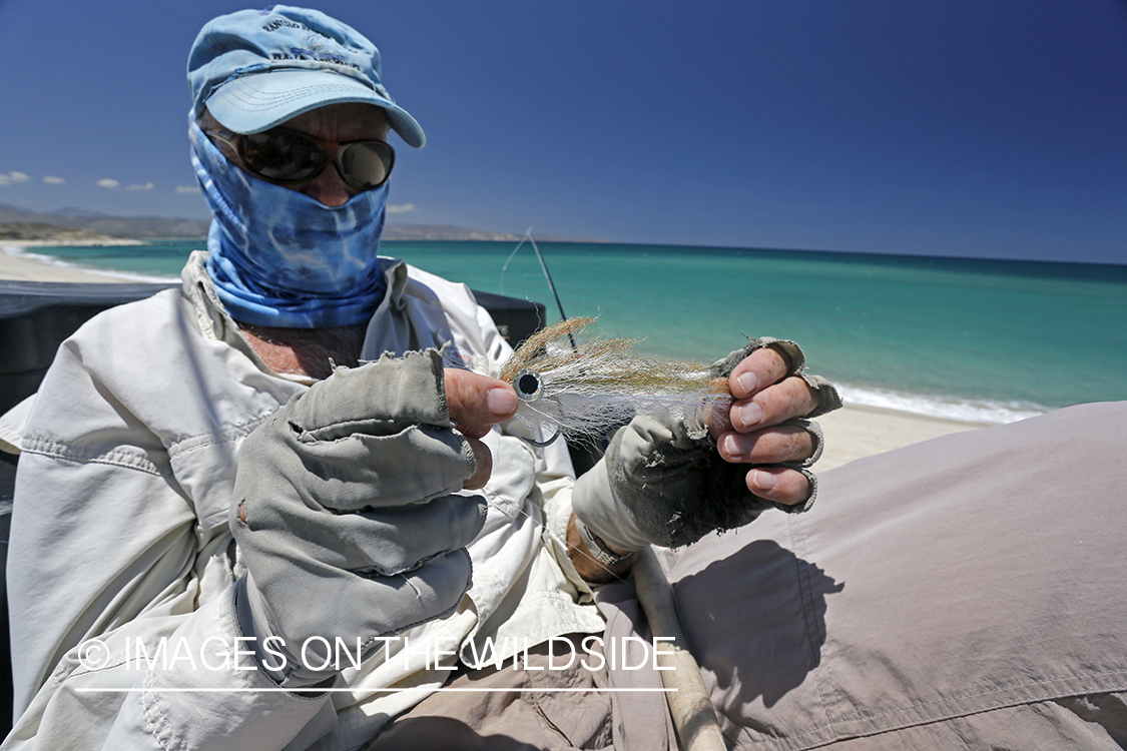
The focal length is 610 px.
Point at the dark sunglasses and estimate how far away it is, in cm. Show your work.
Pixel: (312, 156)
Opposite edges: (207, 134), (393, 165)
Span in the image = sqrt((393 - 207)^2 + (165 - 134)^2) = 189 px
Physical span: about 13.4 cm
Distance = focal length * physical span / span in the image = 610 * 13.4 / 189 = 43.2 cm
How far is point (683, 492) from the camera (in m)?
0.387
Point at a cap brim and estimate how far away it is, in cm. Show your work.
Pixel: (299, 99)
Opposite edges: (208, 97), (409, 113)
Span in the image = sqrt((409 - 208)^2 + (113 - 97)^2) = 202 px
Physical span: about 13.6 cm
Distance = focal length * physical span / span in the image = 610 * 13.6 / 202 = 41.1 cm
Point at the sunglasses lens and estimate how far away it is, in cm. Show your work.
Pixel: (282, 155)
Opposite edges: (242, 148), (325, 162)
Span in the image = sqrt((325 - 242)^2 + (162 - 148)^2) = 84 px
Physical span: about 5.9 cm
Distance = focal length * physical span / span in the image = 610 * 5.9 / 84 = 42.8 cm
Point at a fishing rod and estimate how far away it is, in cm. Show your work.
Pixel: (546, 276)
Opposite edges: (524, 231), (578, 348)
Span in the image = sqrt((578 - 524)^2 + (348 - 231)^2) = 129 px
Physical span: about 14.7 cm
Distance = focal length * physical span / span in the image = 610 * 14.7 / 129 = 69.5 cm
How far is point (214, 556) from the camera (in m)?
0.367
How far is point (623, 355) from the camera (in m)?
0.390
